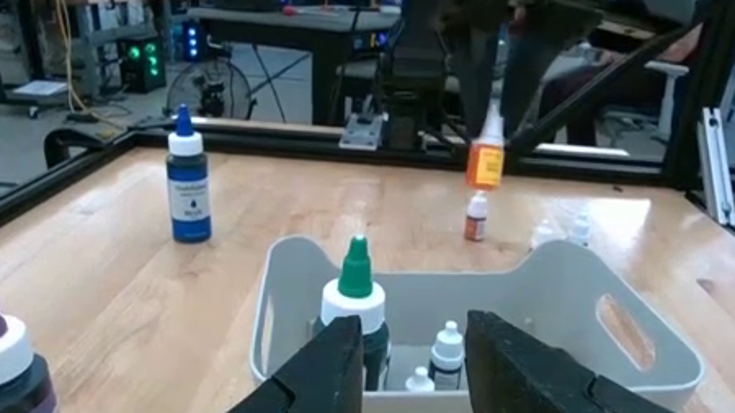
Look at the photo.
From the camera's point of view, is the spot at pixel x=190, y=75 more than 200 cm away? Yep.
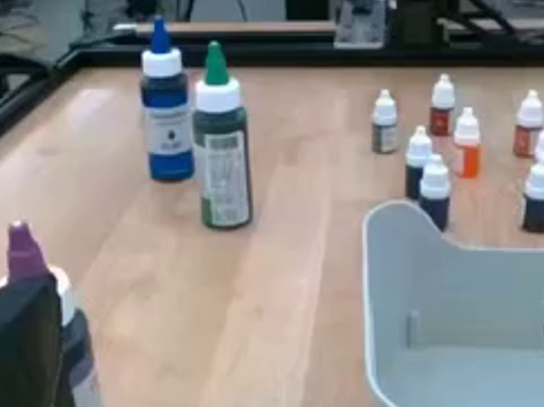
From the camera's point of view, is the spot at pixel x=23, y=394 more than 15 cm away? Nope.
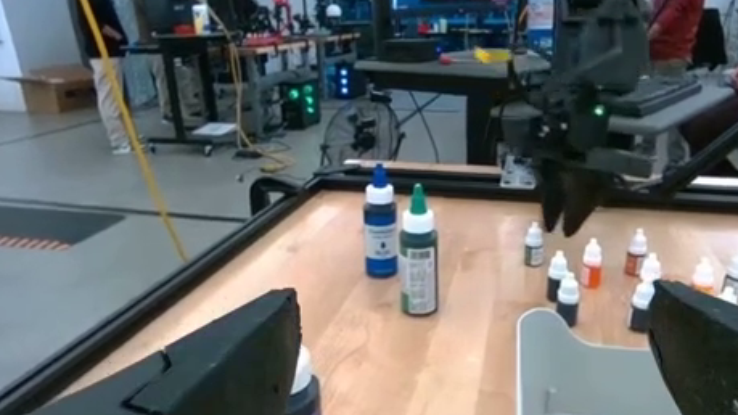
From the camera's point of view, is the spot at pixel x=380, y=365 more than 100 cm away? Nope.
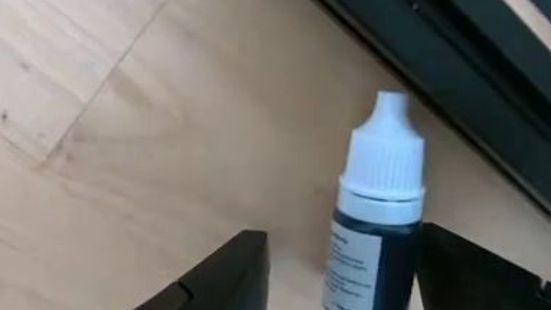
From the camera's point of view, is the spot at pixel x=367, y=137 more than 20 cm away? Nope.
